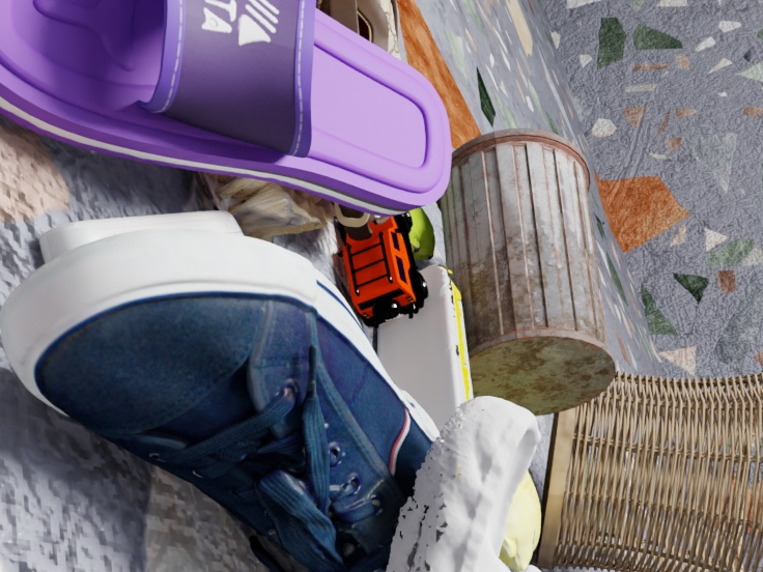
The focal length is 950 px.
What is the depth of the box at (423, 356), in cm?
64.0
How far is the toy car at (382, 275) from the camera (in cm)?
67.2
